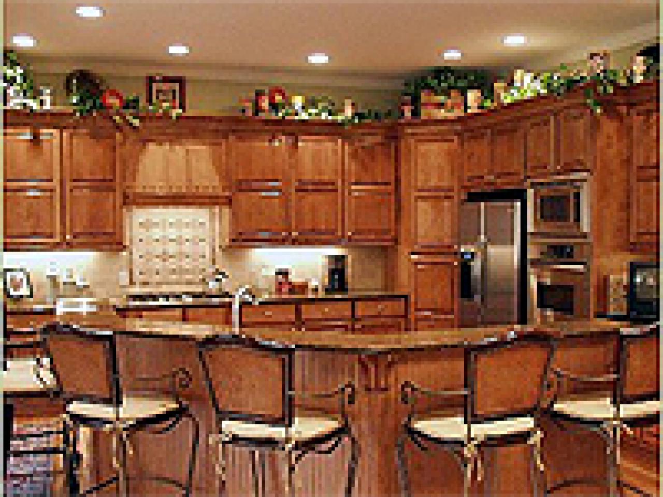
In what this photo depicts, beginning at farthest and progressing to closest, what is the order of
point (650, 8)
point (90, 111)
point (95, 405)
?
1. point (90, 111)
2. point (650, 8)
3. point (95, 405)

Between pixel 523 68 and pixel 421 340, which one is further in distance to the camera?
pixel 523 68

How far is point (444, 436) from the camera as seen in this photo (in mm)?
3537

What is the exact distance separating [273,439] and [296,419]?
9.1 inches

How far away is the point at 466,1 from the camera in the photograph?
5539 millimetres

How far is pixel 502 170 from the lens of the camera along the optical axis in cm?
711

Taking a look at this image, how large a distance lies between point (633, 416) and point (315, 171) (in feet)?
15.3

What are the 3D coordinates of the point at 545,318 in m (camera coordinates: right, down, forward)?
(1.69, 0.55, 6.46)

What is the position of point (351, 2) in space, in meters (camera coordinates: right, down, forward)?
(0.14, -1.67, 5.54)

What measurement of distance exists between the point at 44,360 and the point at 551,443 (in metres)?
2.86

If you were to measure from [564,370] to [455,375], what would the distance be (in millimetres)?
632

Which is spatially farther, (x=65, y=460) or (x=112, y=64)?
(x=112, y=64)

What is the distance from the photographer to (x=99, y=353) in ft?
12.4

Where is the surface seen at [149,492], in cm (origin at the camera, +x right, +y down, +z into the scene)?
(-99, 133, 445)

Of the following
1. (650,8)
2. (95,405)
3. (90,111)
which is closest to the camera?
(95,405)

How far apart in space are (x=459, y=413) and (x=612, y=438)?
0.73 metres

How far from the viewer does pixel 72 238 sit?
736cm

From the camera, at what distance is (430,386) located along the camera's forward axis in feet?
12.9

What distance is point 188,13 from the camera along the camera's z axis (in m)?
5.78

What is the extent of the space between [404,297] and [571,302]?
2090 mm

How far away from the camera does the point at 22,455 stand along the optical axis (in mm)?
4707

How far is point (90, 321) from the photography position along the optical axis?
15.2 feet
